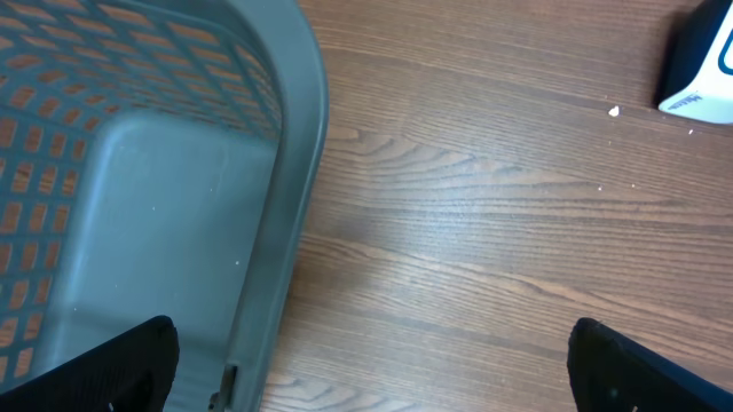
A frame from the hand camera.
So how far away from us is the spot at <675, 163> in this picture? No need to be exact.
42 cm.

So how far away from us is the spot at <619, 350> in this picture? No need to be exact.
7 cm.

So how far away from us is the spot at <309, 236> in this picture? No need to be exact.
42 cm.

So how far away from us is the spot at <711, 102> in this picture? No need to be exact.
38 cm.

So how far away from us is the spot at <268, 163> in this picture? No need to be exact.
41 cm.

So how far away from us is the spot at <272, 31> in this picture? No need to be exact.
13 cm.

